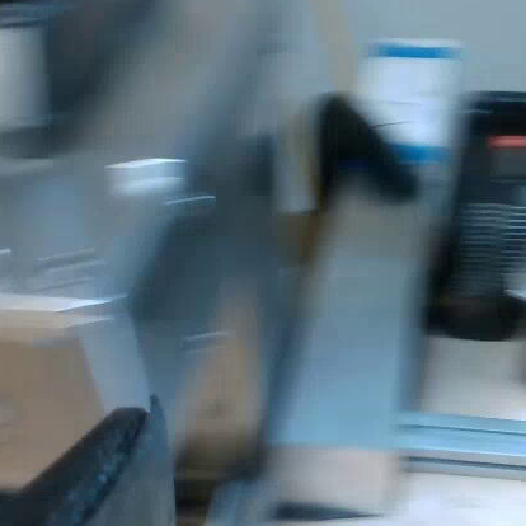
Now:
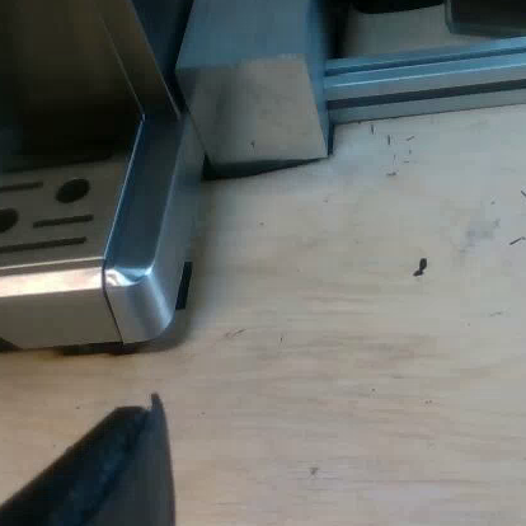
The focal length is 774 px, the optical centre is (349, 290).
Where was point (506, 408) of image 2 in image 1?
out of view
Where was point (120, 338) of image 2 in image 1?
out of view
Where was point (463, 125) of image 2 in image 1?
[521, 500]
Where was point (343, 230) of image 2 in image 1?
out of view
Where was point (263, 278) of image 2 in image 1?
out of view
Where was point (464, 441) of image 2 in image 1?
out of view
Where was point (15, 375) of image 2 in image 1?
out of view
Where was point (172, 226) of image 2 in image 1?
out of view
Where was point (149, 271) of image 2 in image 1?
out of view
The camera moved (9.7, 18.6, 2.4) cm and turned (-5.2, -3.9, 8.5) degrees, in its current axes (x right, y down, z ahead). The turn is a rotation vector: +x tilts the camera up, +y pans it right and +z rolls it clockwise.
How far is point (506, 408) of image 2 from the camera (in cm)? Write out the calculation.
Same point in image 1: out of view, so can't triangulate
Depth ≈ 37.8 cm
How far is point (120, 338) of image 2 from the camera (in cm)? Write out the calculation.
Same point in image 1: out of view, so can't triangulate
Depth ≈ 40.8 cm
